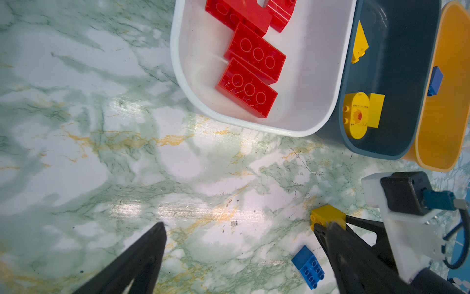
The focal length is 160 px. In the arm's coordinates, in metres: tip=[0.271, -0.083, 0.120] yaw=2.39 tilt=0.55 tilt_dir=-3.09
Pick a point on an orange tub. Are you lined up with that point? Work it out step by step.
Orange tub: pixel (434, 151)
Where the gripper would land: (206, 174)
Error right in the image ≈ 0.436 m
Error up in the image ≈ 0.004 m
Image right, in the arm's axes = (cos(yaw), sin(yaw)) = (cos(2.39), sin(2.39)) = (-0.731, 0.683)
Image up, in the arm's axes = (-sin(yaw), cos(yaw)) = (-0.683, -0.731)
Move = error right * image right + error up * image up = 0.436 * (-0.731, 0.683) + 0.004 * (-0.683, -0.731) = (-0.321, 0.295) m
Target = tip + move = (0.271, -0.083) + (-0.321, 0.295) = (-0.050, 0.212) m
Distance to move = sqrt((-0.321)^2 + 0.295^2) = 0.436 m
Lined up (within 0.02 m)? 0.436 >= 0.02, so no
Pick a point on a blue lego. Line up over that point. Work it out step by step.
Blue lego: pixel (304, 260)
Where the gripper would land: (206, 174)
Error right in the image ≈ 0.141 m
Error up in the image ≈ -0.138 m
Image right, in the arm's axes = (cos(yaw), sin(yaw)) = (cos(2.39), sin(2.39)) = (-0.731, 0.683)
Image up, in the arm's axes = (-sin(yaw), cos(yaw)) = (-0.683, -0.731)
Move = error right * image right + error up * image up = 0.141 * (-0.731, 0.683) + (-0.138) * (-0.683, -0.731) = (-0.009, 0.197) m
Target = tip + move = (0.271, -0.083) + (-0.009, 0.197) = (0.262, 0.114) m
Distance to move = sqrt((-0.009)^2 + 0.197^2) = 0.197 m
Lined up already (within 0.02 m)? 0.197 >= 0.02, so no
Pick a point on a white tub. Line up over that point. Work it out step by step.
White tub: pixel (312, 40)
Where the gripper would land: (206, 174)
Error right in the image ≈ 0.133 m
Error up in the image ≈ 0.158 m
Image right, in the arm's axes = (cos(yaw), sin(yaw)) = (cos(2.39), sin(2.39)) = (-0.731, 0.683)
Image up, in the arm's axes = (-sin(yaw), cos(yaw)) = (-0.683, -0.731)
Move = error right * image right + error up * image up = 0.133 * (-0.731, 0.683) + 0.158 * (-0.683, -0.731) = (-0.205, -0.025) m
Target = tip + move = (0.271, -0.083) + (-0.205, -0.025) = (0.066, -0.108) m
Distance to move = sqrt((-0.205)^2 + (-0.025)^2) = 0.207 m
Lined up already (within 0.02 m)? 0.207 >= 0.02, so no
